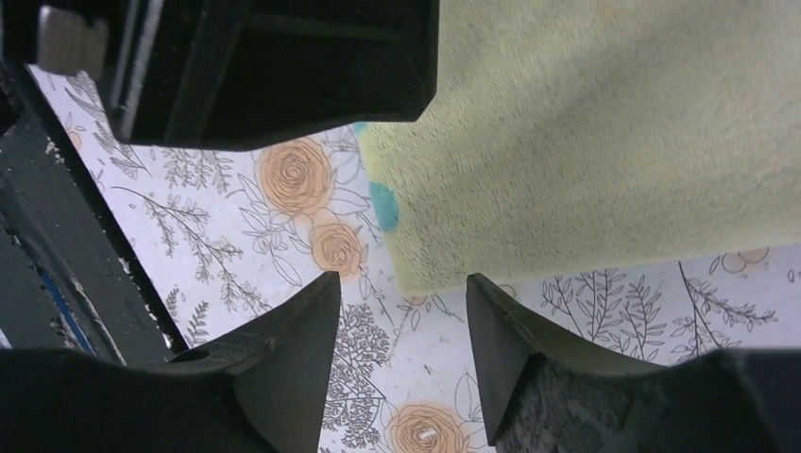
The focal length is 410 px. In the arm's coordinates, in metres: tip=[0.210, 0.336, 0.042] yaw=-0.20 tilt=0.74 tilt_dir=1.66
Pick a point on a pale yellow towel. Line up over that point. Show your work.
Pale yellow towel: at (599, 150)
Spot straight below the gripper: (422, 256)
Gap right in the image ≈ 0.067 m
Gap up in the image ≈ 0.046 m
Image right, in the arm's axes = (cos(yaw), sin(yaw)) = (cos(-0.20), sin(-0.20)) = (0.980, -0.199)
Image up, in the arm's axes = (-sin(yaw), cos(yaw)) = (0.199, 0.980)
Move = gap right * image right + gap up * image up = 0.067 * (0.980, -0.199) + 0.046 * (0.199, 0.980) = (0.075, 0.032) m
Goal = tip + move = (0.210, 0.336) + (0.075, 0.032) = (0.285, 0.368) m
Length of the move = sqrt(0.075^2 + 0.032^2) = 0.082 m
Lined up before moving (within 0.02 m)? 0.082 >= 0.02, so no
